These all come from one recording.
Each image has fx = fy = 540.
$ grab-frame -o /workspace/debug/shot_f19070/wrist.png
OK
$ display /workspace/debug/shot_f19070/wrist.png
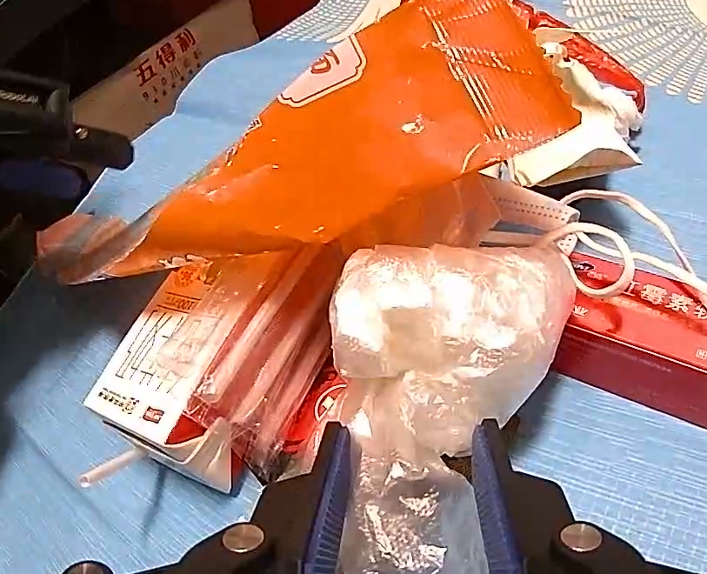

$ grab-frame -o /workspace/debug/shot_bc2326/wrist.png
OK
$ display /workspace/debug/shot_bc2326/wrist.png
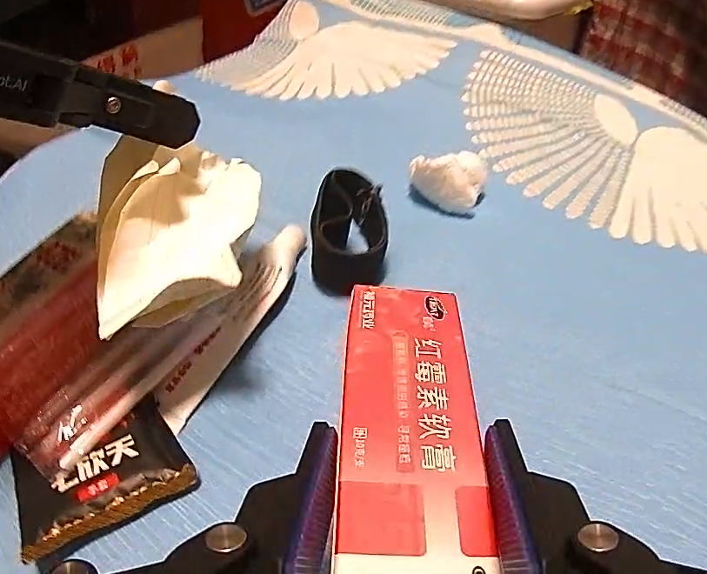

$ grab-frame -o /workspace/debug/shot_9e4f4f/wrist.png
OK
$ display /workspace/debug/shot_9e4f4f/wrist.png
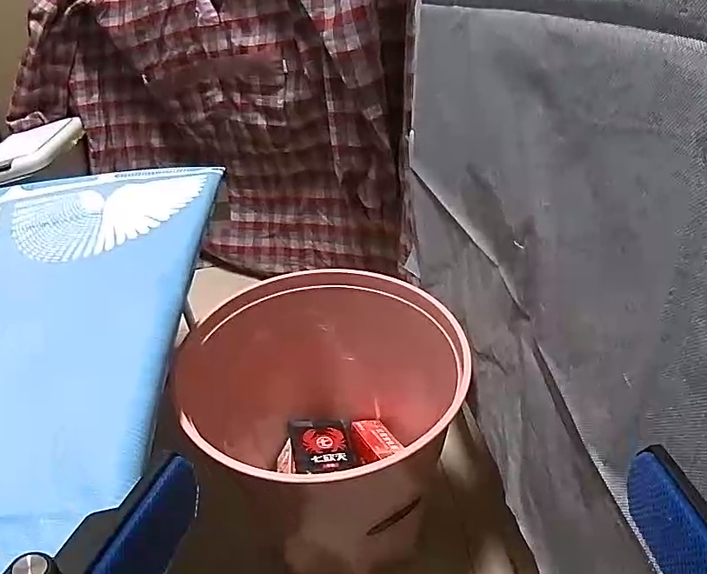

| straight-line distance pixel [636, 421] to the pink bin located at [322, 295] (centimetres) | 37.8 |
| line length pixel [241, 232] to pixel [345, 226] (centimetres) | 23.2 |
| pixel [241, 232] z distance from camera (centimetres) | 99.6 |
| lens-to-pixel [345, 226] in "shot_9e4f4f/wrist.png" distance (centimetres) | 87.5 |
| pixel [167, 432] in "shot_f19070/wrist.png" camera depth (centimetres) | 14.4 |
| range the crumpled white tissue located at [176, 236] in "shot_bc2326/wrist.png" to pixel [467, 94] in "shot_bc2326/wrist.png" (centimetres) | 27.2 |
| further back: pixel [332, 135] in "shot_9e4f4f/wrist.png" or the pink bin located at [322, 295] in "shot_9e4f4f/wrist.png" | pixel [332, 135] in "shot_9e4f4f/wrist.png" |
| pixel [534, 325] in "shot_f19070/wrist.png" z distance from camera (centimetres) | 12.8 |
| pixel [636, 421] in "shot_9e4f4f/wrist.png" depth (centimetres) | 19.4 |
